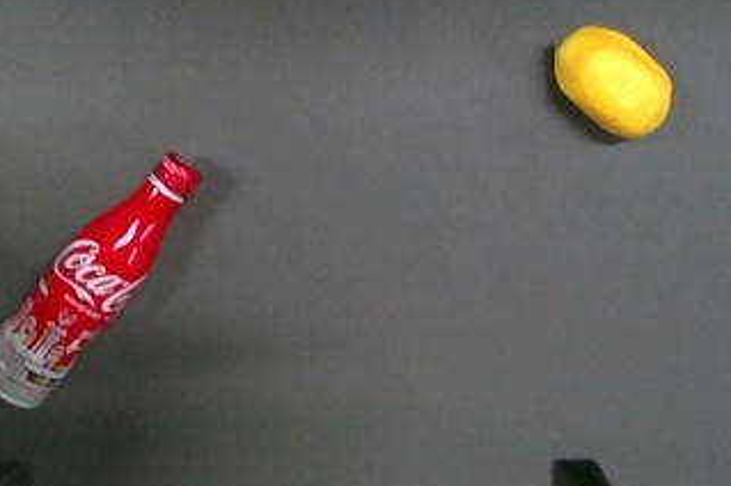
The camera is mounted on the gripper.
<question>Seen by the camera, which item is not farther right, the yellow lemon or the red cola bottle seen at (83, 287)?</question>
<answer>the red cola bottle</answer>
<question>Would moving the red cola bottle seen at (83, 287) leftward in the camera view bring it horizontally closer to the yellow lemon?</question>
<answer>no</answer>
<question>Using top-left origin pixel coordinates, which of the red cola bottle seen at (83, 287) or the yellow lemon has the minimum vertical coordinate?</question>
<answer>the yellow lemon</answer>
